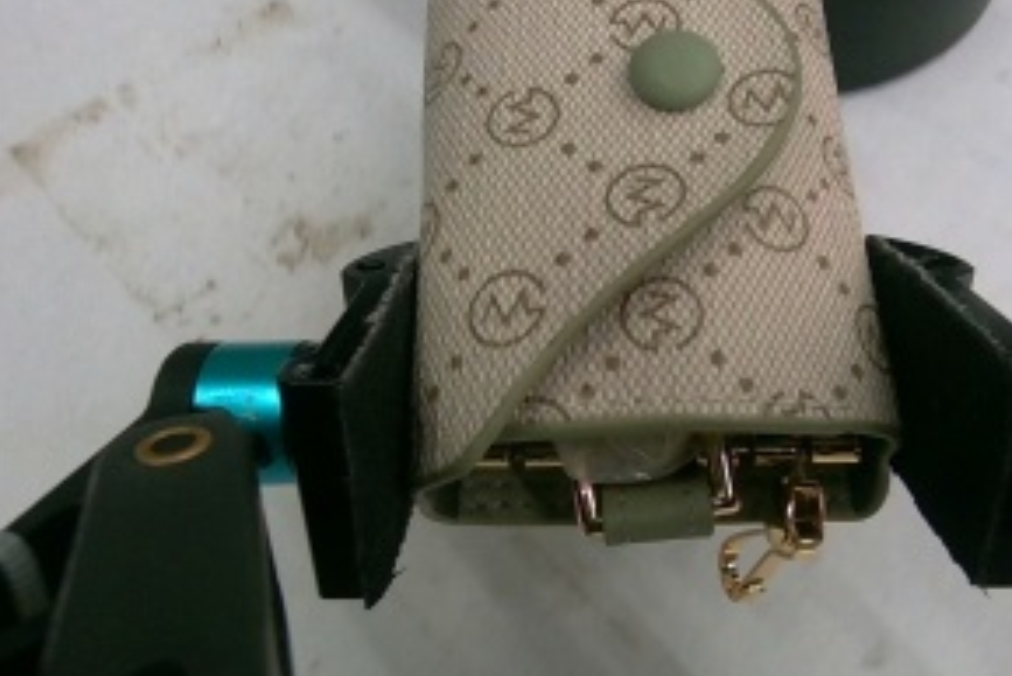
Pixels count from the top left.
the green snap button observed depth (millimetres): 92
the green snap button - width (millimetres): 11
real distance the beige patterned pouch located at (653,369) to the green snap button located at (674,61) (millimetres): 38
